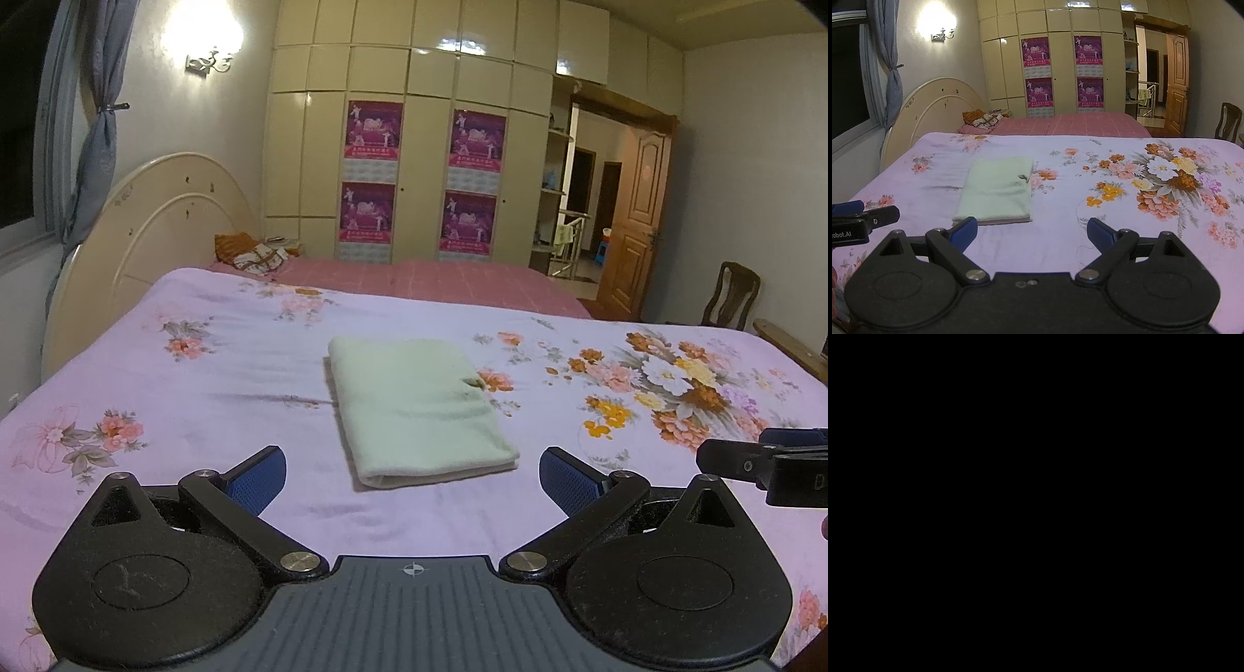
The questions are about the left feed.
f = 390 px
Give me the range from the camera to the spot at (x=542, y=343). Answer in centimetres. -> Depth: 75 cm.
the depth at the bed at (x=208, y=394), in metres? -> About 0.47 m from the camera.
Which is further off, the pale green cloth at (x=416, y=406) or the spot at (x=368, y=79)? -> The spot at (x=368, y=79).
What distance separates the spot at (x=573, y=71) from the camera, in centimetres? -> 217 cm from the camera.
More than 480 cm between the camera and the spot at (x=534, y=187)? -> No.
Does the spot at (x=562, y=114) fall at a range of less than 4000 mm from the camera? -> Yes.
